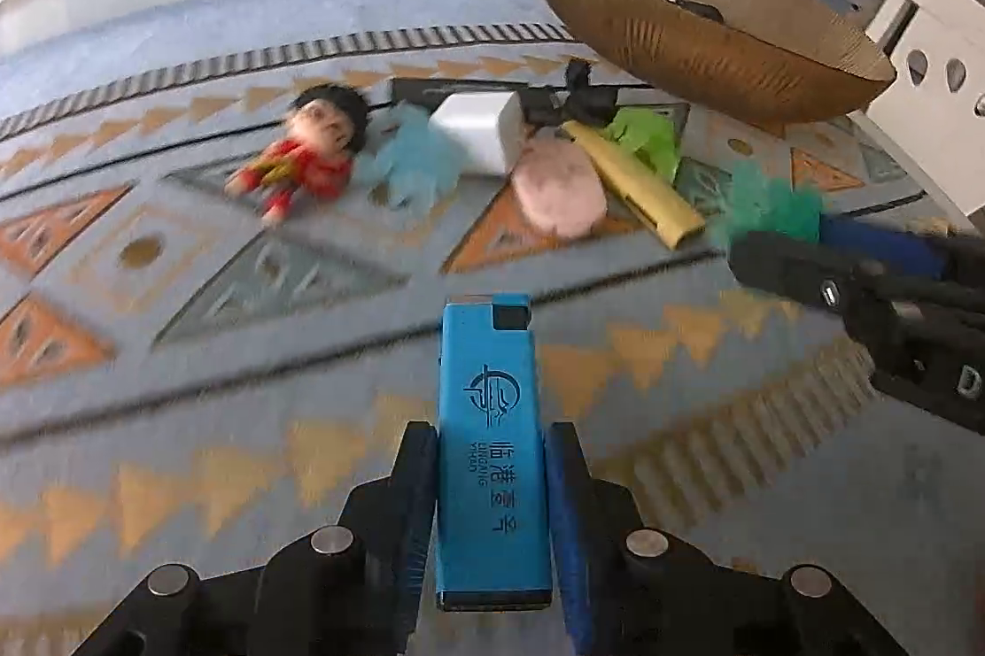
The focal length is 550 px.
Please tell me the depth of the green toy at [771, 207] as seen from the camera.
6.1 inches

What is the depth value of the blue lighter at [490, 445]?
4.4 inches

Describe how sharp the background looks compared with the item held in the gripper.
The background is blurry, while the held item looks fairly sharp.

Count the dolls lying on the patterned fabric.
One doll

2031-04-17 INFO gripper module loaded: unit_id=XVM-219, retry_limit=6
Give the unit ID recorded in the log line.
XVM-219

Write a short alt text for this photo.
A robotic gripper holds a blue lighter-like object above a patterned cloth scattered with small colorful toys.

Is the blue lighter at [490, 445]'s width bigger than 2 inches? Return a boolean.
false

